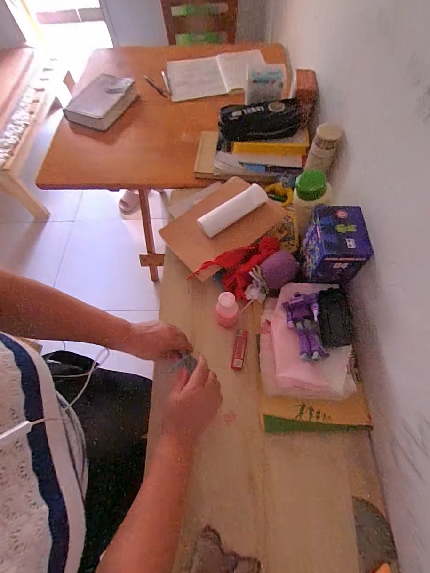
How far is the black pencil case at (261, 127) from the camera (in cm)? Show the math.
Edge pixels: (219, 129), (303, 114)
True span ~ 24.4 cm
Span in the image = sqrt((303 - 219)**2 + (129 - 114)**2) = 85 px
Focal length ~ 270 px
Distance = focal length * true span / span in the image = 270 * 24.4 / 85 = 77.5 cm
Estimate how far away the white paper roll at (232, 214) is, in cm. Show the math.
Edge pixels: (202, 230), (264, 191)
True span ~ 17.1 cm
Span in the image = sqrt((264 - 202)**2 + (230 - 191)**2) = 73 px
Distance = focal length * true span / span in the image = 270 * 17.1 / 73 = 63.2 cm
